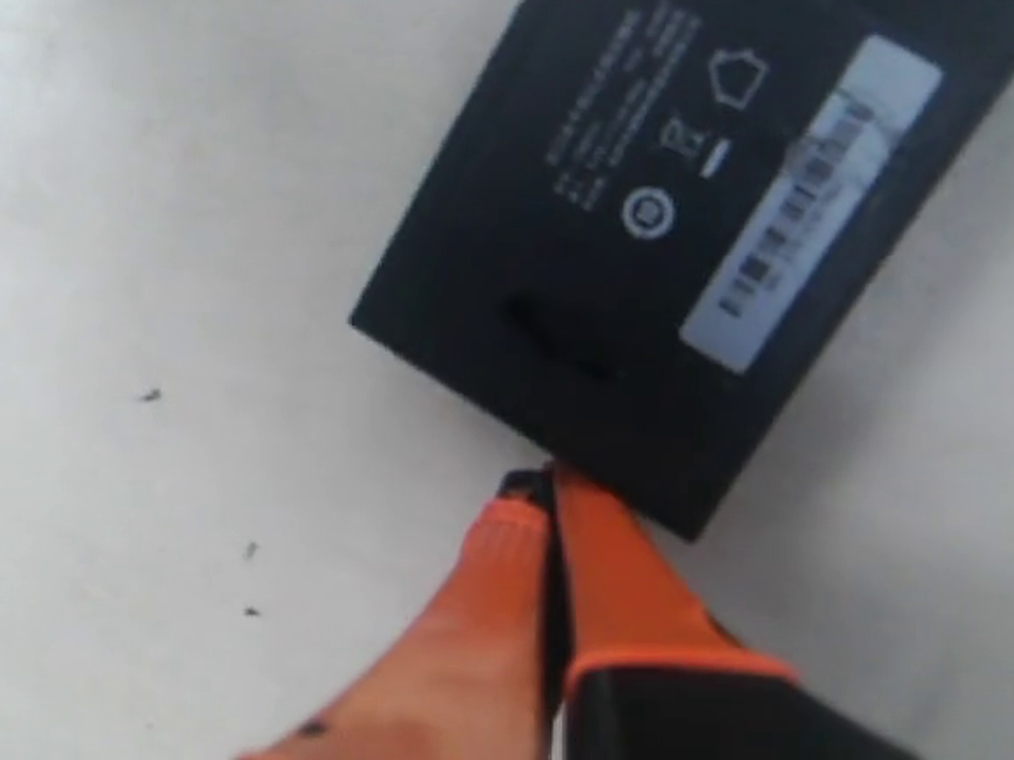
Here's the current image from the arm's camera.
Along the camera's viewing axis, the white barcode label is 10.0 cm out.
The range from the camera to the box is 10.2 cm.
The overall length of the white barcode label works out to 4.1 cm.
